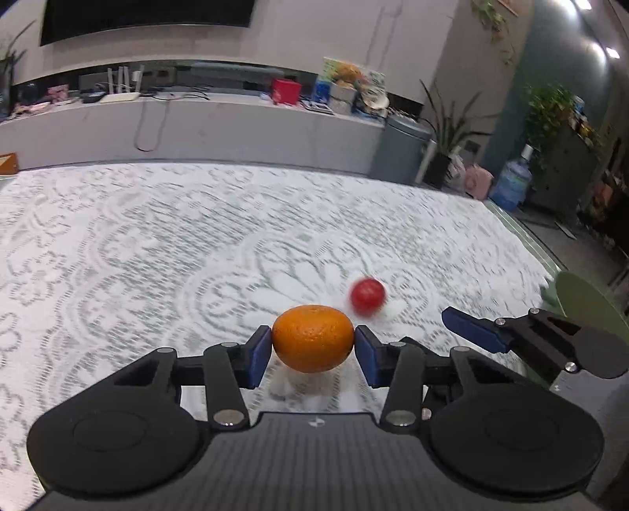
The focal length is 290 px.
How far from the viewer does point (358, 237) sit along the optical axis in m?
0.332

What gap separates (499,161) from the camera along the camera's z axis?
2107mm

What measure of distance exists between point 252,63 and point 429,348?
5.406 ft

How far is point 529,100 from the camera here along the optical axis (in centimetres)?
168.5

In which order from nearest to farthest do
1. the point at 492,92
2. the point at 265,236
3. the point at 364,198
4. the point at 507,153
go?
the point at 265,236 < the point at 364,198 < the point at 492,92 < the point at 507,153

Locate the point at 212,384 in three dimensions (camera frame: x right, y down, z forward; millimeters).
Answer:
(-30, 35, 76)

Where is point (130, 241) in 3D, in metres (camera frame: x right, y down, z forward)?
(-0.176, -0.020, 0.240)

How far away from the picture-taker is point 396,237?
0.353m

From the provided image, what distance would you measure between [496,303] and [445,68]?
192.2 cm

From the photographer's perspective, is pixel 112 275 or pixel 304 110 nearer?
pixel 112 275

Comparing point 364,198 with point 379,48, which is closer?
point 364,198

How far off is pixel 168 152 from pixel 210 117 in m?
0.272

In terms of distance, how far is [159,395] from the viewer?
0.063 metres

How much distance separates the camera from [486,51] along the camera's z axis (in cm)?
142.5

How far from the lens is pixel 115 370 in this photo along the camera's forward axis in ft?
0.484

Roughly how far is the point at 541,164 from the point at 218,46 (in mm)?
2606

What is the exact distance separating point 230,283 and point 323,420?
0.189 m

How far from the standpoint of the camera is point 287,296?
0.779ft

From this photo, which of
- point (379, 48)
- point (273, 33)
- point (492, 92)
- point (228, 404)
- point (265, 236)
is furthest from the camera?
point (492, 92)

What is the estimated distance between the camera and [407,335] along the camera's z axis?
9.24 inches

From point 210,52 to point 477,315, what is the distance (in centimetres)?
163.7

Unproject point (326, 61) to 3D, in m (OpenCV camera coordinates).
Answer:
(0.064, -1.130, 1.369)
